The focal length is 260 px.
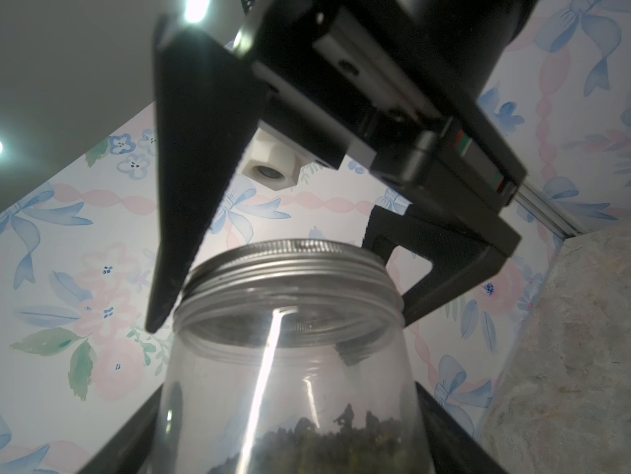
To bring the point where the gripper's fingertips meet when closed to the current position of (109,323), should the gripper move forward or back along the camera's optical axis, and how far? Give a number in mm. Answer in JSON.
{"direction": "forward", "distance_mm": 354}

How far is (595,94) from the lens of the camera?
0.522 meters

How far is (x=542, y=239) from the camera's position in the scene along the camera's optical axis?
2.302 ft

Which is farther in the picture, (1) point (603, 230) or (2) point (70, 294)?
(1) point (603, 230)

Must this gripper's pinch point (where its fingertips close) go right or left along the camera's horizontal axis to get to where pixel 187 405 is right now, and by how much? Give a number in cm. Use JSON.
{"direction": "left", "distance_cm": 2.5}

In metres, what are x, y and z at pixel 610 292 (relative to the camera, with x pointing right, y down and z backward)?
(0.518, 0.091, -0.497)

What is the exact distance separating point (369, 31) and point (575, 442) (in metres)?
0.569

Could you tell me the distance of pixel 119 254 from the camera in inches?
19.08

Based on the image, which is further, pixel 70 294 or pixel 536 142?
pixel 536 142

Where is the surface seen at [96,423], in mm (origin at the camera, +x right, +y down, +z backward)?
(-357, 283, -402)

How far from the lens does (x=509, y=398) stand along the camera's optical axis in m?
0.504

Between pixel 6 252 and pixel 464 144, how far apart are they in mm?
704

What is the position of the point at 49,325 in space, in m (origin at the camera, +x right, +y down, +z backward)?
(-0.460, 0.142, -0.425)

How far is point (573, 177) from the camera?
637 millimetres

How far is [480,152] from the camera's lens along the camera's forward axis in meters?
0.084

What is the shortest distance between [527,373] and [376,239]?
562mm

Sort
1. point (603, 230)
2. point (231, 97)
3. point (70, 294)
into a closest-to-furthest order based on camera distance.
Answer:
point (231, 97), point (70, 294), point (603, 230)

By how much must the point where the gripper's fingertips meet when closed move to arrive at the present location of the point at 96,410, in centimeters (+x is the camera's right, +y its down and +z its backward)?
(-35.5, 21.4, -31.2)

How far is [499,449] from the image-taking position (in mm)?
456

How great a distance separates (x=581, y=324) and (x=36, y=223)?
101.1cm

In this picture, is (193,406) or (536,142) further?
(536,142)

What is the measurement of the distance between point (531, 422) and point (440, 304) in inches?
20.32

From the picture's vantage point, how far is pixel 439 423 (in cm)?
7.7

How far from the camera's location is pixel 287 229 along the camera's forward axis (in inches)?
22.66

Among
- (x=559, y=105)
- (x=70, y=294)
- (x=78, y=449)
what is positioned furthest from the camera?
(x=559, y=105)

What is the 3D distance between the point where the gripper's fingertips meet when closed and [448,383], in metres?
0.577

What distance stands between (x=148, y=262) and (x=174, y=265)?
0.518m
